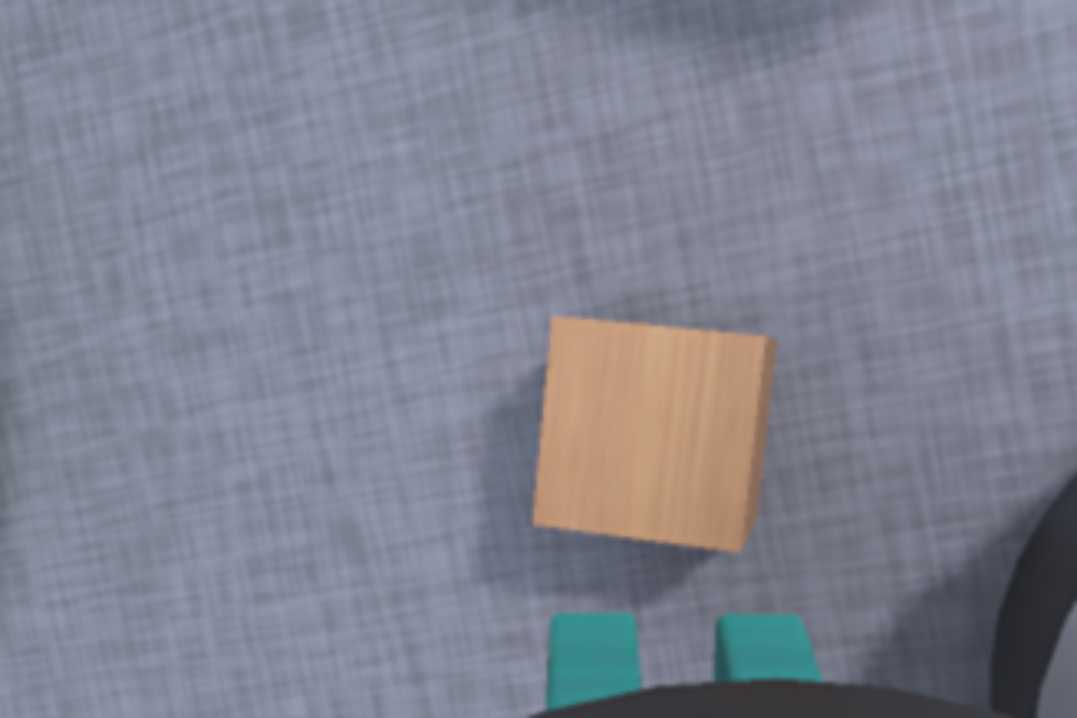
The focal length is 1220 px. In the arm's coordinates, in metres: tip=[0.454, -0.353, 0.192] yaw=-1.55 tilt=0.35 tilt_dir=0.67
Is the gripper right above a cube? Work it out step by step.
Cube: at (653, 433)
Spot straight below the gripper: (745, 541)
Offset right in the image ≈ -0.013 m
Offset up in the image ≈ 0.021 m
Image right, in the arm's axes = (cos(yaw), sin(yaw)) = (cos(-1.55), sin(-1.55)) = (0.021, -1.000)
Image up, in the arm's axes = (-sin(yaw), cos(yaw)) = (1.000, 0.021)
Move = offset right * image right + offset up * image up = -0.013 * (0.021, -1.000) + 0.021 * (1.000, 0.021) = (0.021, 0.013) m
New position = tip + move = (0.454, -0.353) + (0.021, 0.013) = (0.475, -0.340) m
Distance to move = sqrt(0.021^2 + 0.013^2) = 0.025 m
Lined up (within 0.02 m)? 0.025 >= 0.02, so no
